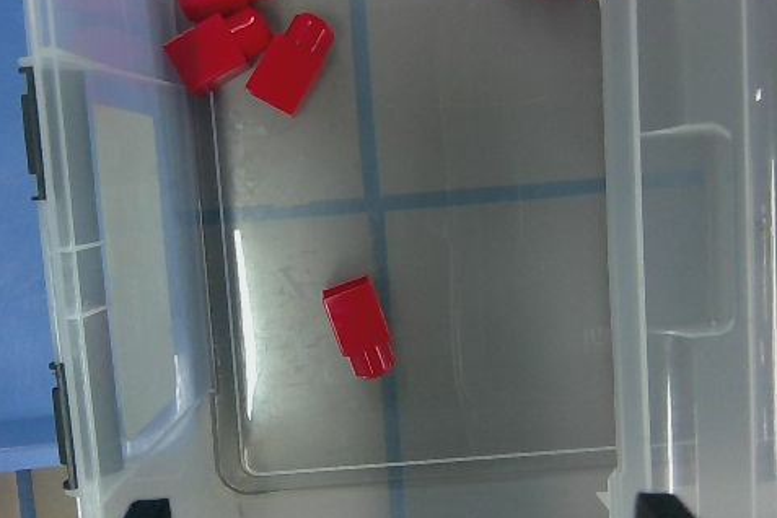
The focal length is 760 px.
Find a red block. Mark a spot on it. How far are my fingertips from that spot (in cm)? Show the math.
Where the fingertips would meet: at (398, 511), depth ≈ 16.0 cm
Red block: at (355, 315), depth ≈ 43.9 cm
Forward = object depth − fingertip depth = 43.9 − 16.0 = 27.9 cm
Right of the fingertips ≈ -0.3 cm
Down from the fingertips ≈ -1.4 cm
Total distance = √(forward² + right² + down²) = √(27.9² + (-0.3)² + (-1.4)²) = 27.9 cm
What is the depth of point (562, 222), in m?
0.469
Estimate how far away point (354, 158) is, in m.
0.464
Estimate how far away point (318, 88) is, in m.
0.459
